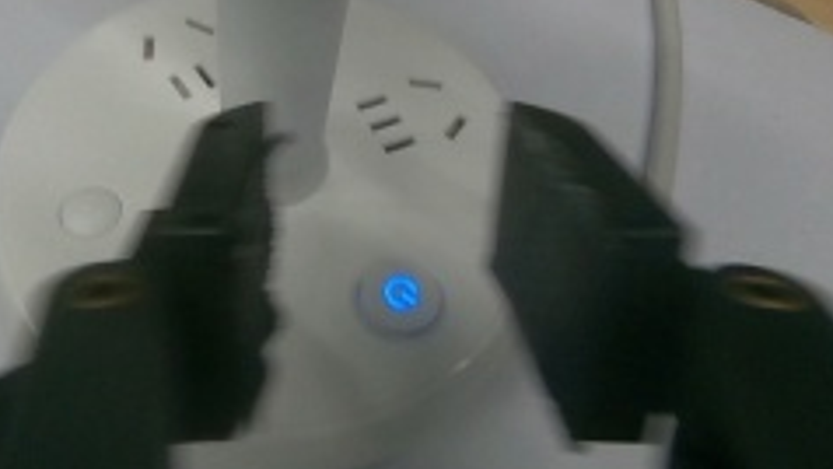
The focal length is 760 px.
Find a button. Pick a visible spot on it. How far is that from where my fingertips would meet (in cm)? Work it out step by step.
Where the fingertips would meet: pixel (370, 173), depth: about 11.2 cm
Button: pixel (400, 295), depth: about 14.5 cm
Ahead = object depth - fingertip depth = 14.5 - 11.2 = 3.3 cm
Right of the fingertips: about 0.8 cm
Down from the fingertips: about 2.5 cm
Total distance = sqrt(ahead^2 + right^2 + down^2) = sqrt(3.3^2 + 0.8^2 + 2.5^2) = 4.2 cm
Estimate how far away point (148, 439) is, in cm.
5.4
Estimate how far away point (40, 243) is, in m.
0.15
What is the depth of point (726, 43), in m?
0.24
